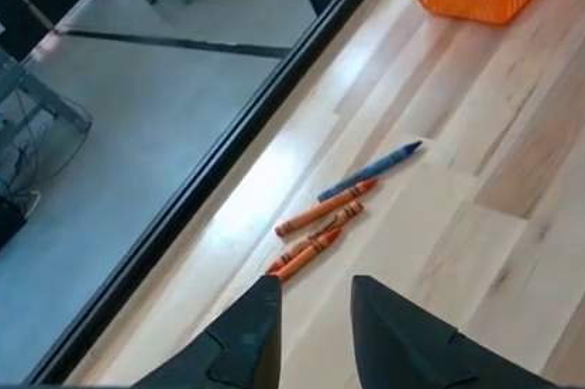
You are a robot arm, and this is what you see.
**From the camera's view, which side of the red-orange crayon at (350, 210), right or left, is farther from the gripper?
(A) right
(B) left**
(A)

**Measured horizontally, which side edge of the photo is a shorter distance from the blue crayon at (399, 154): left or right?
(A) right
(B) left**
(A)

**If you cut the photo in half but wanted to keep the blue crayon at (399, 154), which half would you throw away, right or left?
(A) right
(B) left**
(B)

